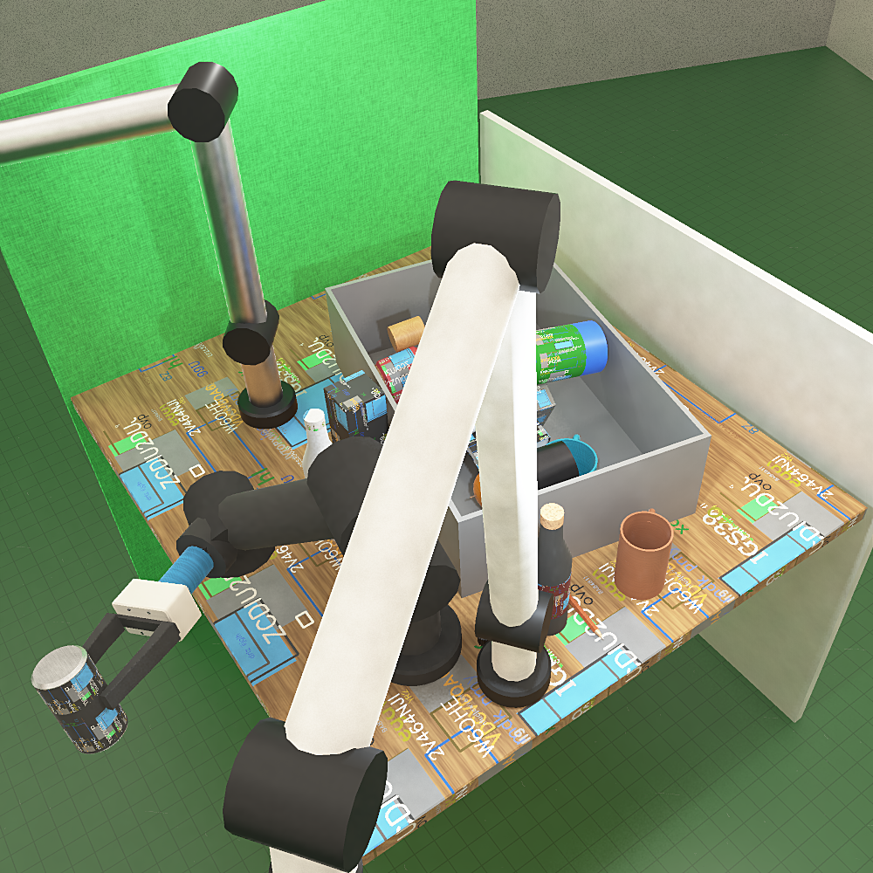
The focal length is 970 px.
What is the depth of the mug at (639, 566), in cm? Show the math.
Real size ≈ 13.2 cm
Opposite edges: (634, 598), (651, 509)
Apparent size = √((651 - 634)² + (598 - 509)²) = 91 px
Depth = focal length · real size / apparent size = 970 · 13.2 / 91 = 140.7 cm
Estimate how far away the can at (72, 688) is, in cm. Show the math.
Real size ≈ 13.3 cm
Opposite edges: (49, 653), (111, 746)
Apparent size = √((111 - 49)² + (746 - 653)²) = 112 px
Depth = focal length · real size / apparent size = 970 · 13.3 / 112 = 115.2 cm
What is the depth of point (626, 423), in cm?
163.8
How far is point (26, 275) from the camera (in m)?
1.608
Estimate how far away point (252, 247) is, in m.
1.496
